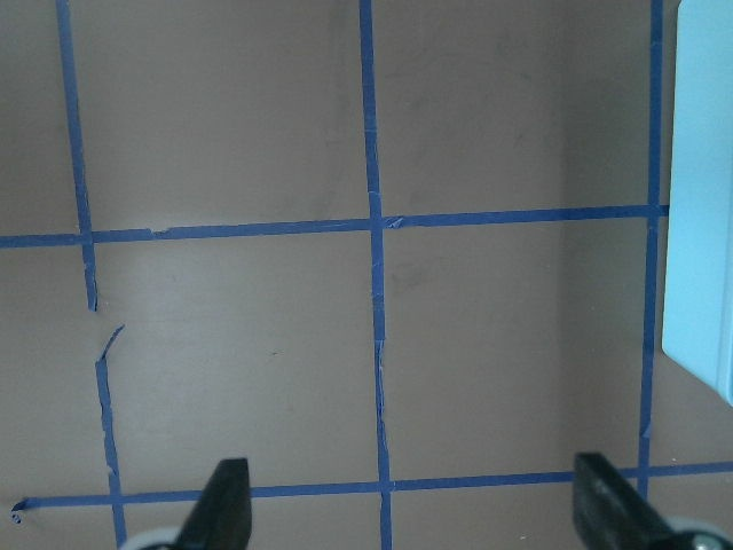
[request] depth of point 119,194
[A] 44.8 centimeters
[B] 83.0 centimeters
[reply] [A]
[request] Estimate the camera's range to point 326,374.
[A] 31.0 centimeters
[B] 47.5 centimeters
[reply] [B]
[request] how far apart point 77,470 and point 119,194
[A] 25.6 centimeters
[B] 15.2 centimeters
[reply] [A]
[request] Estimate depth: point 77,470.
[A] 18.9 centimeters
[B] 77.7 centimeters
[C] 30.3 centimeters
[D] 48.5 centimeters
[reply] [D]
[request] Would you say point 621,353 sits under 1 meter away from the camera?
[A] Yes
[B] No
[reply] [A]
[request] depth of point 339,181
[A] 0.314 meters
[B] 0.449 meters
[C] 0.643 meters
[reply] [B]
